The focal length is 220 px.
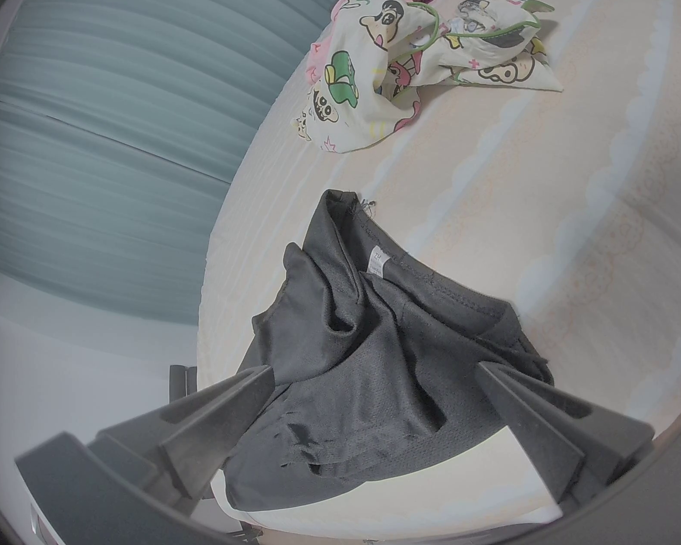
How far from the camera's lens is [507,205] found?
100 millimetres

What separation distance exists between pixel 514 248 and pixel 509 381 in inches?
2.69

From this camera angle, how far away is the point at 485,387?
7.3cm

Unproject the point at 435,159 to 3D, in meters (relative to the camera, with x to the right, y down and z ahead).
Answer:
(0.070, -0.085, 0.145)

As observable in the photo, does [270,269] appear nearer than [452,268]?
No

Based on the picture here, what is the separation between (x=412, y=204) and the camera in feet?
0.510

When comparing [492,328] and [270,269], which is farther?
[270,269]

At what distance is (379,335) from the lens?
0.138 meters

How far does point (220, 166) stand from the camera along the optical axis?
1367 millimetres

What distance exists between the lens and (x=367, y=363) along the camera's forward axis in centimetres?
13.7

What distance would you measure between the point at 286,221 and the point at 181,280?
210.9 cm

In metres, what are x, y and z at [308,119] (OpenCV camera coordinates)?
(-0.046, -0.197, 0.255)

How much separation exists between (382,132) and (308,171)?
15.9cm

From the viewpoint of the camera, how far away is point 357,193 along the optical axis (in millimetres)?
209

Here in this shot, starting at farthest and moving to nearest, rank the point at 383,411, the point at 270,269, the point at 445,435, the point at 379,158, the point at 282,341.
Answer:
the point at 270,269, the point at 282,341, the point at 379,158, the point at 383,411, the point at 445,435

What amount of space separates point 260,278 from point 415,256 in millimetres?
289

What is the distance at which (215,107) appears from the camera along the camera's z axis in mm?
1100

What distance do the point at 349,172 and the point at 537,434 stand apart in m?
0.250

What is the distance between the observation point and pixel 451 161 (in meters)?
0.134

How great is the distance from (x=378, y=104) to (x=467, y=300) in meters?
0.157

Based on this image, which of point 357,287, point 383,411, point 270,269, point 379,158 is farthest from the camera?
point 270,269

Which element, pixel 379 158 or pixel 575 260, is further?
pixel 379 158

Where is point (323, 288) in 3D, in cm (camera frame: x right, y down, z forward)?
(-1.4, 1.3, 18.1)
